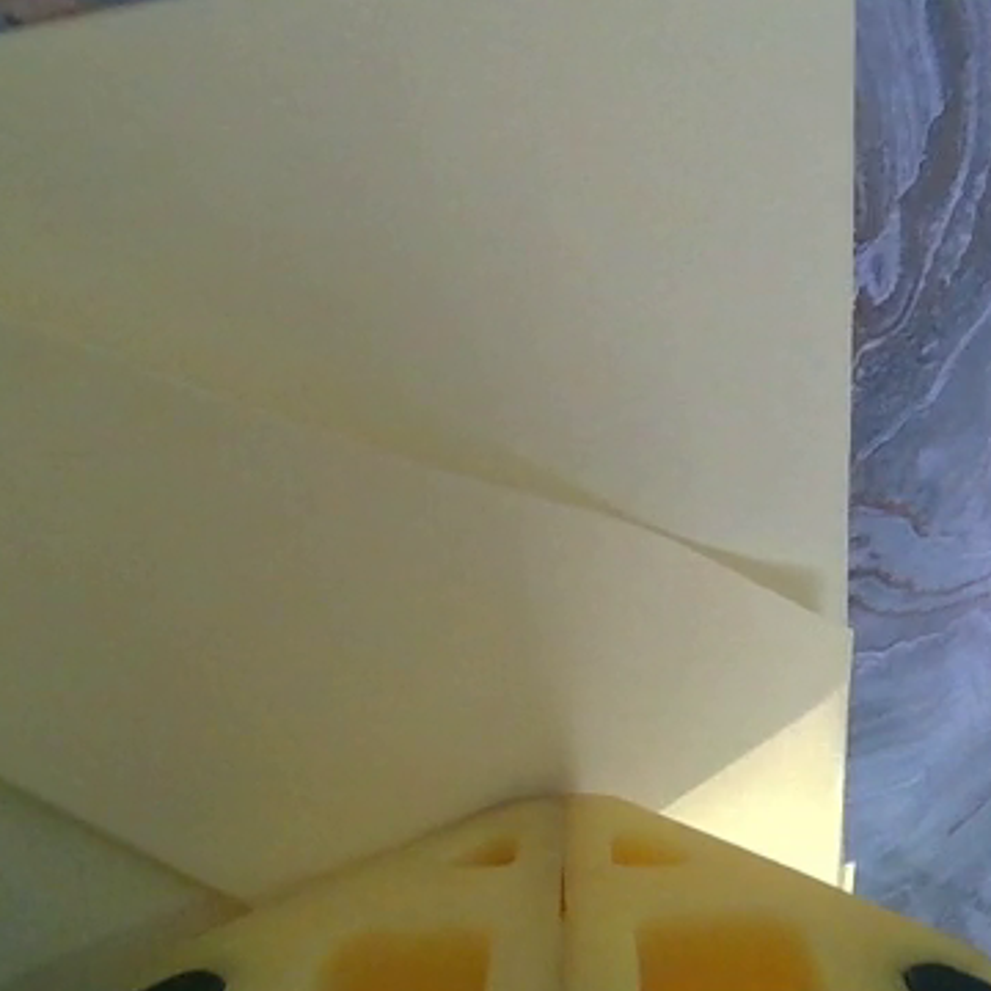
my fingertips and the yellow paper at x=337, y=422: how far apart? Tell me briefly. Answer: About 47 mm.
